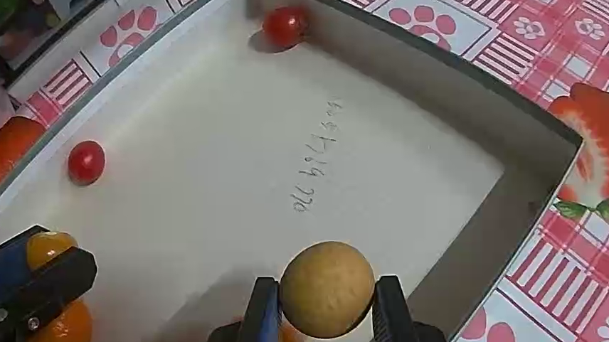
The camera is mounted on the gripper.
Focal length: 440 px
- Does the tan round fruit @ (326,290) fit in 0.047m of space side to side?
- yes
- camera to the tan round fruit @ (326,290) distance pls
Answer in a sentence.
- The depth at the tan round fruit @ (326,290) is 0.114m.
